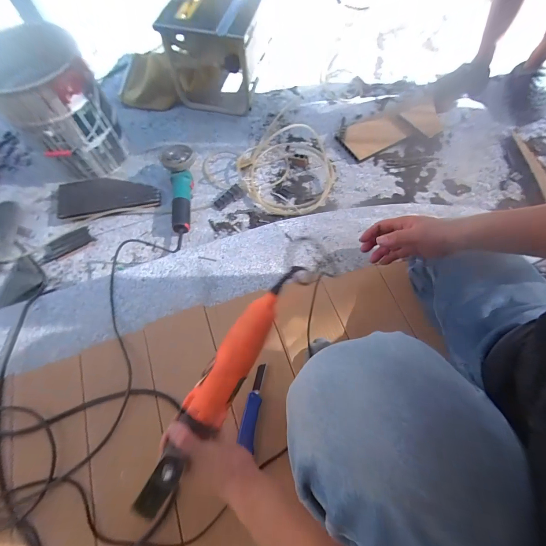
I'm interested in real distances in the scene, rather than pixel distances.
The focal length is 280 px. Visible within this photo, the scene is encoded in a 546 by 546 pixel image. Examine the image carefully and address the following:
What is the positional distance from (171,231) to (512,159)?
123.4 centimetres

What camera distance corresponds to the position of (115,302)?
0.75 meters

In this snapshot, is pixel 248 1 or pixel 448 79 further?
pixel 448 79

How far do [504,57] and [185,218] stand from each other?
4.618 ft

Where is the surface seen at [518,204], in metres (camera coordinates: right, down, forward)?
(0.812, -0.227, 0.932)

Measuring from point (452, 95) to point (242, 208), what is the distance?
1.01 meters

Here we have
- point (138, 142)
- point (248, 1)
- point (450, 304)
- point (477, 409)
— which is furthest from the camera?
point (138, 142)

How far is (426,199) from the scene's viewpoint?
0.94m

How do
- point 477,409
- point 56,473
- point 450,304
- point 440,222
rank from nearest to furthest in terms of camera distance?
1. point 477,409
2. point 440,222
3. point 450,304
4. point 56,473

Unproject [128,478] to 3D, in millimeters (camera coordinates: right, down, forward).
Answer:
(-289, 411, 563)

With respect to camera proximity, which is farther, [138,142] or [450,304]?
[138,142]

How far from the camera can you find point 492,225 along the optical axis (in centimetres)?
41.8

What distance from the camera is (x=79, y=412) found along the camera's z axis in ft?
2.02

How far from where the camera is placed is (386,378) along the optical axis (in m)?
0.17

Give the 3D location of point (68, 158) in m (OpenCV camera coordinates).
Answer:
(-0.666, -0.372, 0.914)

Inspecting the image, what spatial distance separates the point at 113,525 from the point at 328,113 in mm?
1390

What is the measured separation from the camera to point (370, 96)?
1.20m

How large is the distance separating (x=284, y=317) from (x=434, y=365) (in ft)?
1.65

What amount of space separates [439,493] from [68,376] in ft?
2.48

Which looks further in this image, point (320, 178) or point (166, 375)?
point (320, 178)

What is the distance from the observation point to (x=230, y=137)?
1075mm

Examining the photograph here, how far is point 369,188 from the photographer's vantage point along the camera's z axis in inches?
38.01

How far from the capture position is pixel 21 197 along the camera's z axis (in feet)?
3.17
